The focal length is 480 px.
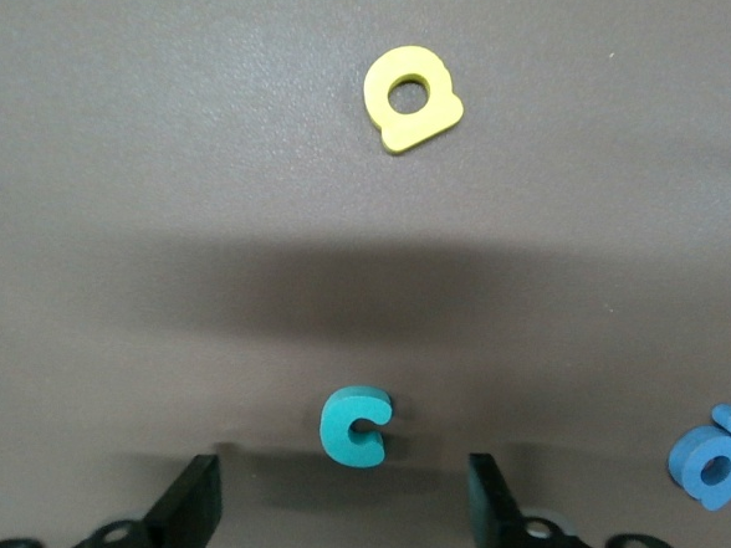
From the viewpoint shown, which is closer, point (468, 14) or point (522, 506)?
point (468, 14)

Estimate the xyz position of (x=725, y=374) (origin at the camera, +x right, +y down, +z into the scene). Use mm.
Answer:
(122, 34, 158)

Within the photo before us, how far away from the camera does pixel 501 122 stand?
14.4 centimetres

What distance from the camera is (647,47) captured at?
141 mm

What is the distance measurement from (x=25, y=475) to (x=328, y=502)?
0.329 feet

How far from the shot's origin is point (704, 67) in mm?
142

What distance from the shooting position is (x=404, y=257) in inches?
5.89

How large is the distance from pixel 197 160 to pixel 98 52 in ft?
0.128

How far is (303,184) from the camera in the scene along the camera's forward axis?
14.5 centimetres

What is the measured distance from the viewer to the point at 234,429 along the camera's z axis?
0.516 ft

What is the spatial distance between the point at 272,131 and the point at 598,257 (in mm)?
108

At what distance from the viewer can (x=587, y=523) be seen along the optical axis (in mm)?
167

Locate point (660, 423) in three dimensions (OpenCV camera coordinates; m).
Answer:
(0.101, 0.051, 0.161)

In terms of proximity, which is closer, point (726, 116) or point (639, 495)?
point (726, 116)

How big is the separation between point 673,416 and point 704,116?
0.322 feet

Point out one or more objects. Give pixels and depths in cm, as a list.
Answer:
- blue round letter (719,456): 16.0 cm

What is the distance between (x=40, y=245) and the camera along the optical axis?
0.146 m
